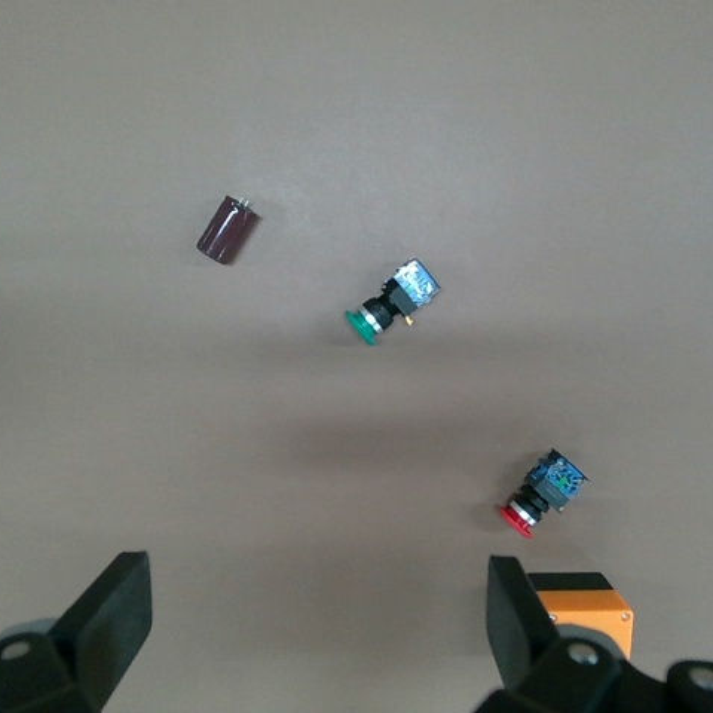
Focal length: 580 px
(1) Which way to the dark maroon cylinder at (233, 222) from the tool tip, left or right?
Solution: Left
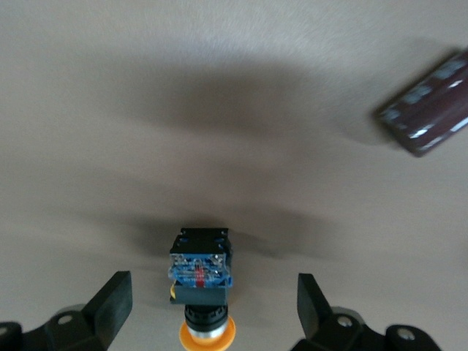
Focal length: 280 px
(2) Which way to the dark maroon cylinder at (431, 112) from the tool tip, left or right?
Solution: Right
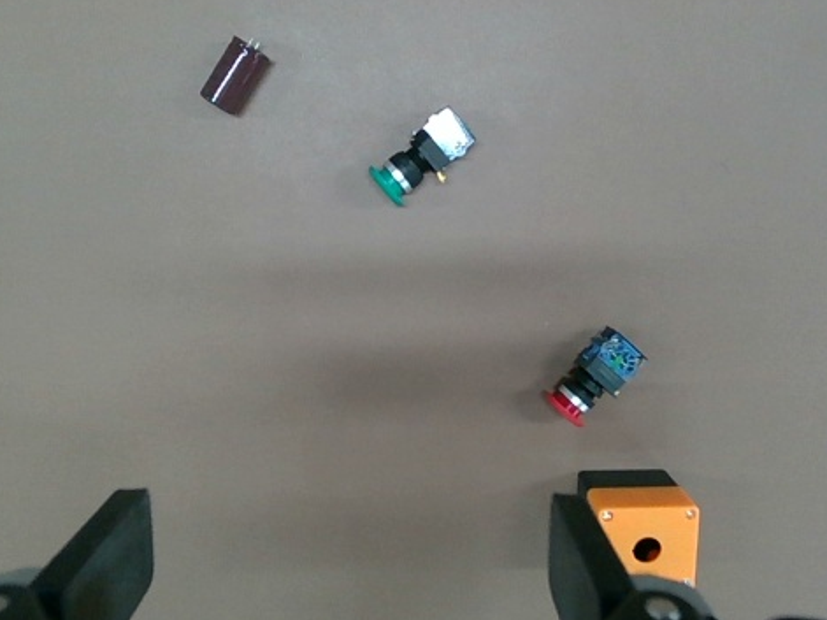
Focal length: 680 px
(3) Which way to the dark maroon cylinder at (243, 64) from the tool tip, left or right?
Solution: Left
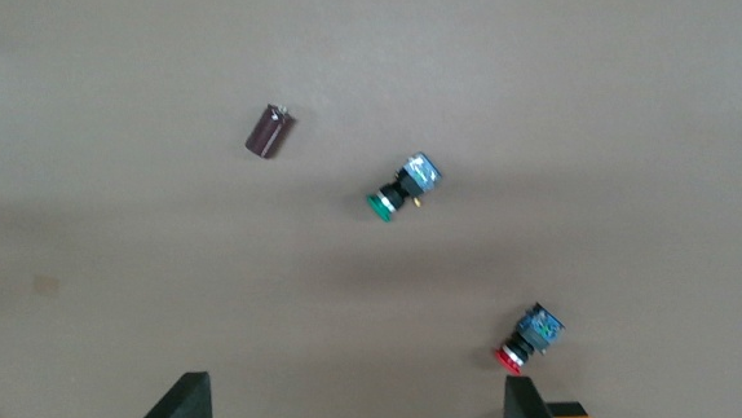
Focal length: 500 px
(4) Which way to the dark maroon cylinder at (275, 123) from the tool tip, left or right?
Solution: Left
